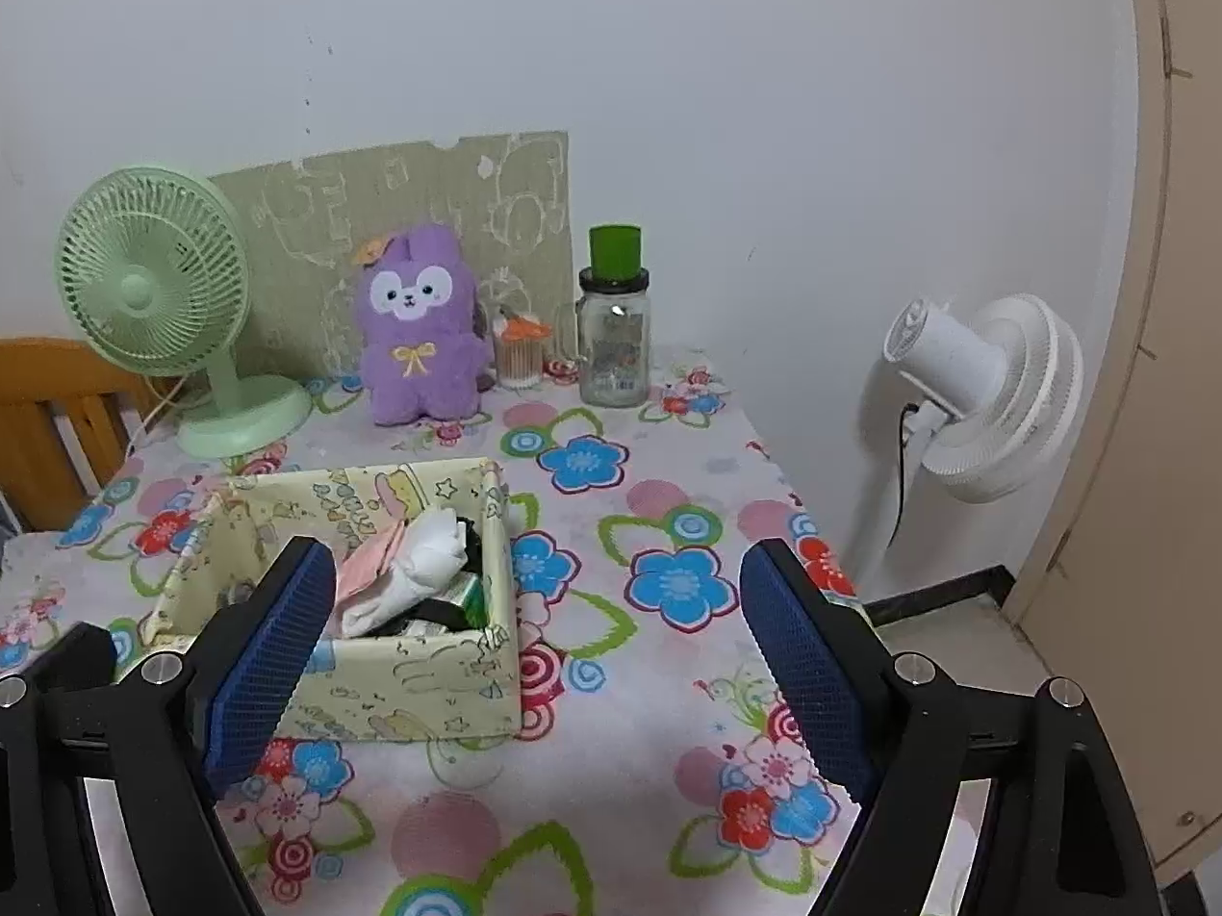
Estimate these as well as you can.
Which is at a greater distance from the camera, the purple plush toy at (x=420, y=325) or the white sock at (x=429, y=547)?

purple plush toy

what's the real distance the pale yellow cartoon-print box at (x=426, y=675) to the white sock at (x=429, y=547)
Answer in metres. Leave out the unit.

0.08

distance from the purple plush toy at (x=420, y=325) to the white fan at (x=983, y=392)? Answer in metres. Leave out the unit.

0.68

